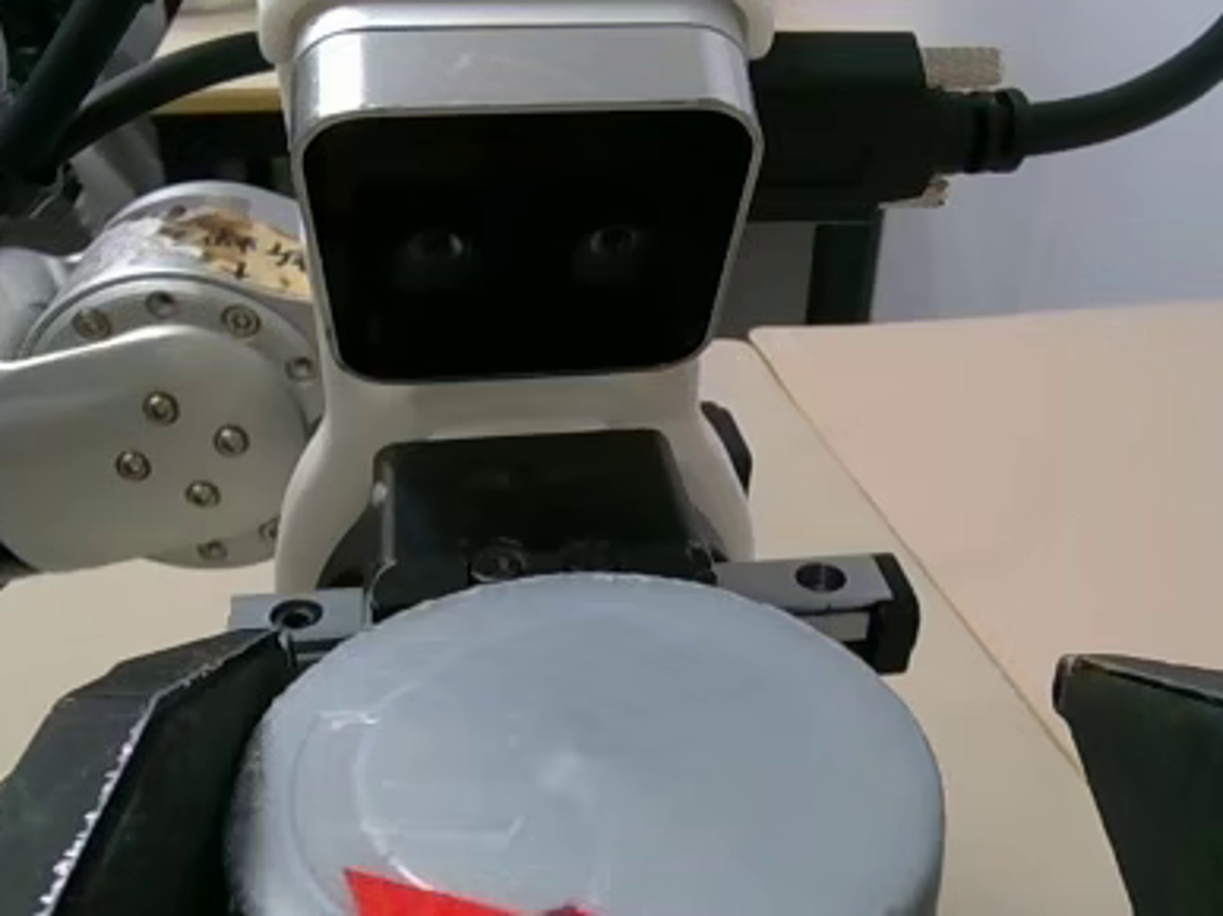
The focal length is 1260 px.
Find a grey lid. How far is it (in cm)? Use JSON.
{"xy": [595, 863], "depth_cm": 7.2}
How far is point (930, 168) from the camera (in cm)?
13.2
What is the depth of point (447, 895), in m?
0.071
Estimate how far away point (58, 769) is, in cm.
6.8
